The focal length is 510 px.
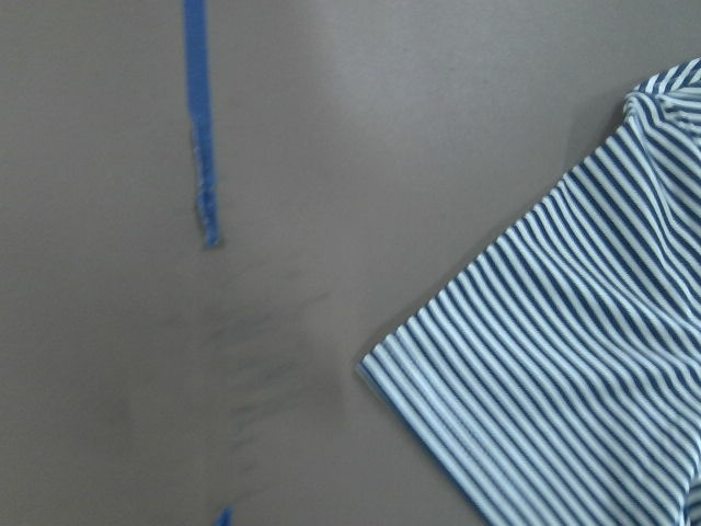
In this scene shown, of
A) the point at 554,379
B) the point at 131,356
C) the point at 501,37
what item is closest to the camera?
the point at 131,356

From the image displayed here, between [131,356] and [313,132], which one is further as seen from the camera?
[313,132]

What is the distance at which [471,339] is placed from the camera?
9.02 inches

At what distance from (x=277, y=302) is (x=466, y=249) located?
0.09m

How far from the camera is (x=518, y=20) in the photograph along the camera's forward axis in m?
0.26

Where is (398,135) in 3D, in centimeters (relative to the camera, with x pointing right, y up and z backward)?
(2.2, 6.2, -24.1)

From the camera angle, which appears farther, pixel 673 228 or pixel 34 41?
pixel 673 228

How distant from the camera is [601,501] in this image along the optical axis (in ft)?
0.74

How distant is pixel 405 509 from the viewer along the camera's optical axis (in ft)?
0.71

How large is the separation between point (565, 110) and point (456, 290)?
0.361 feet

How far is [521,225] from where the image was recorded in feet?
0.79

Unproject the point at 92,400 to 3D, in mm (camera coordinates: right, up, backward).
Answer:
(-104, -54, -205)

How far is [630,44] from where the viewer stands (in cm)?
26.7

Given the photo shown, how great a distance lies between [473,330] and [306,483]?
0.10 metres

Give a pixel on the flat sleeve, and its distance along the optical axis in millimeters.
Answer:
(548, 373), 232 millimeters

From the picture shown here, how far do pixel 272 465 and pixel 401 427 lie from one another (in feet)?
0.19

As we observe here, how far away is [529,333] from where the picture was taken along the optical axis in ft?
0.77

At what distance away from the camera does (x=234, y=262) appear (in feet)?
0.73
